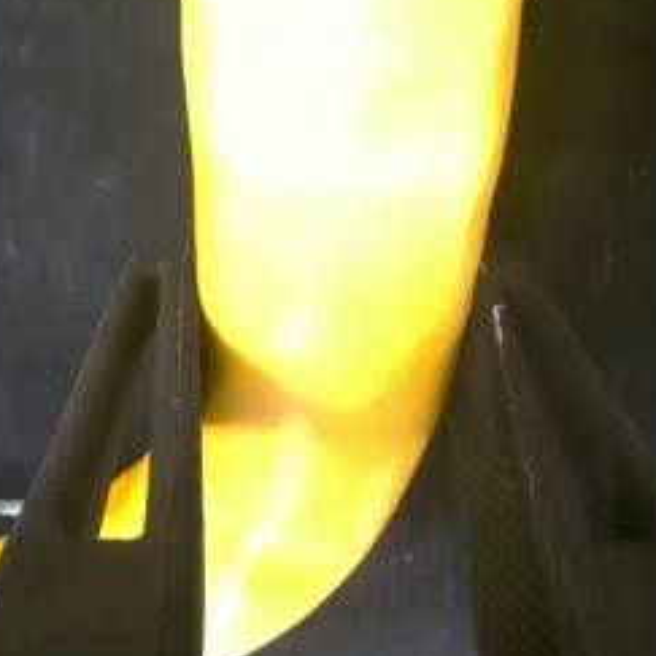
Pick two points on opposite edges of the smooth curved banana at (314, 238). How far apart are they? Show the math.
True size ≈ 3.3 cm
Endpoints: (198, 238), (481, 238)
Size in the image = 481 − 198 = 283 px
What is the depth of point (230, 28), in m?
0.088
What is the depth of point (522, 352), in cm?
10.3
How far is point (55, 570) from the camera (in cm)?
8.1
